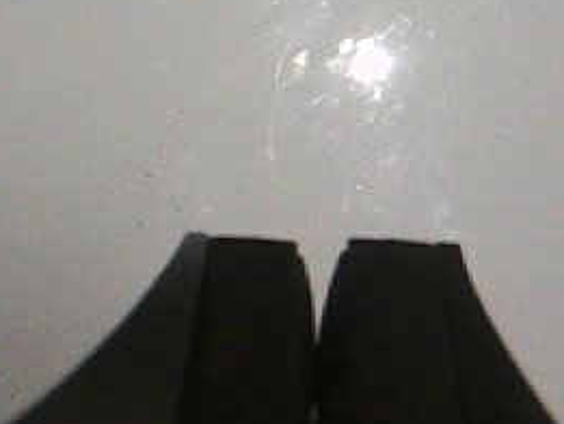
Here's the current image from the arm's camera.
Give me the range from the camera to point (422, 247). 11.8 centimetres
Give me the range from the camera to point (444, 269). 11.3 centimetres
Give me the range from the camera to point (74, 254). 42.1 centimetres
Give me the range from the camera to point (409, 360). 9.7 centimetres
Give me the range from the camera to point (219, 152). 42.4 centimetres
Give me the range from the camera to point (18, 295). 41.9 centimetres
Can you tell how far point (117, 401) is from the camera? 8.8 centimetres
